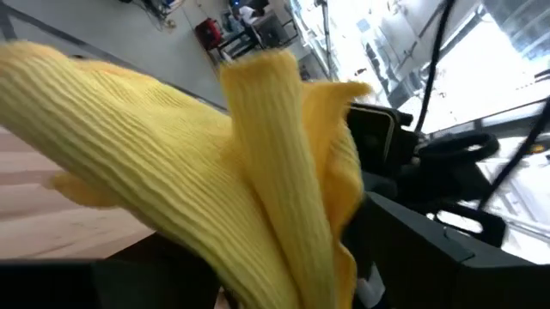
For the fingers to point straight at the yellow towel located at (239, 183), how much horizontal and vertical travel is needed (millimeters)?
Left by 20 mm, up by 22 mm
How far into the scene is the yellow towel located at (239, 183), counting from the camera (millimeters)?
76 mm
